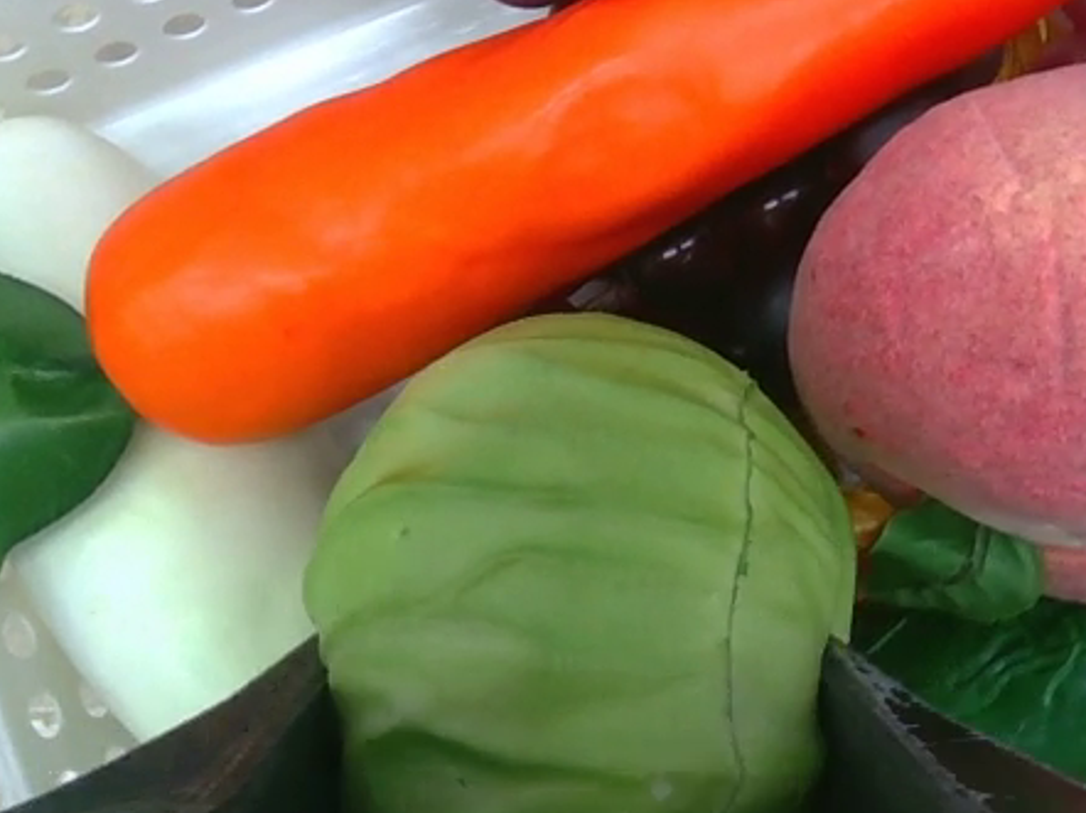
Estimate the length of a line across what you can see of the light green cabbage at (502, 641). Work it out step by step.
Physical size ≈ 5.5 cm
Edges: (320, 641), (829, 641)
Size in the image = 829 − 320 = 509 px
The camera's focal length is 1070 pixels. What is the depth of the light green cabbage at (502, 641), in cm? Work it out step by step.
Distance = focal length × physical size ÷ size in the image = 1070 × 5.5 ÷ 509 = 11.6 cm
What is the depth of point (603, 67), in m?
0.136
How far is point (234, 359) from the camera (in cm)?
14.5
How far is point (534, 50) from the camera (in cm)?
13.9
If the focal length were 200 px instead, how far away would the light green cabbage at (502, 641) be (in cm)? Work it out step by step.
Distance = focal length × physical size ÷ size in the image = 200 × 5.5 ÷ 509 = 2.2 cm
